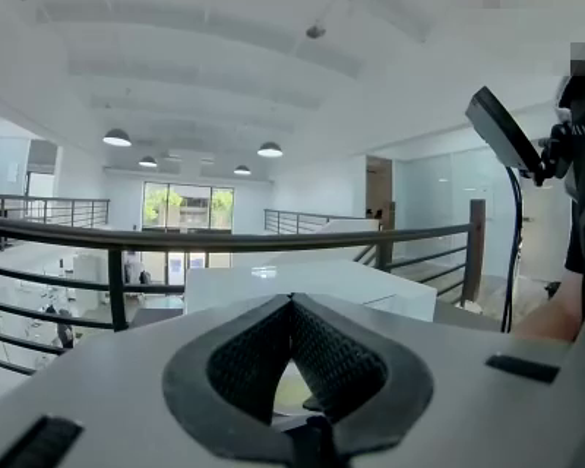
- the surface at (179,72) distance from the surface at (261,182): 4.01m.
- the surface at (179,72) depth value: 3.28m.
- lens-to-surface at (429,218) distance: 4.45m.
- 3D distance between the surface at (224,294) and the surface at (379,180): 5.44m.
